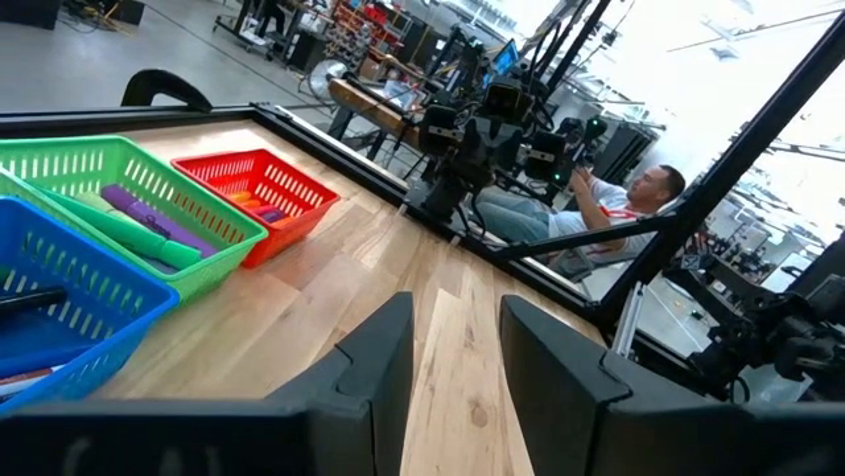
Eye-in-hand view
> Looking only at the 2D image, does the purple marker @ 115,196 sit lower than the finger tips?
No.
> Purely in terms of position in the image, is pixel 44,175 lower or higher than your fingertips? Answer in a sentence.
Pixel 44,175 is higher in the image.
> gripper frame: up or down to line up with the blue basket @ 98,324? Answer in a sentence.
In the gripper frame, pointing straight at the blue basket @ 98,324 requires the gripper to move down.
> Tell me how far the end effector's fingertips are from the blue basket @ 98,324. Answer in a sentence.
The blue basket @ 98,324 is located 24.4 centimetres from the end effector's fingertips.
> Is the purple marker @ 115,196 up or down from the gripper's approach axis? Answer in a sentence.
In gripper coordinates, the vertical direction toward the purple marker @ 115,196 is down.
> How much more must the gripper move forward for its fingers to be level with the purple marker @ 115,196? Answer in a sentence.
The forward offset of the purple marker @ 115,196 from the gripper's fingertips along the gripper's pointing direction is 22.5 centimetres.
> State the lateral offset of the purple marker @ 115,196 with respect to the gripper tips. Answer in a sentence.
The sideways correction needed to align the end effector with the purple marker @ 115,196 is 25.2 centimetres to the left.
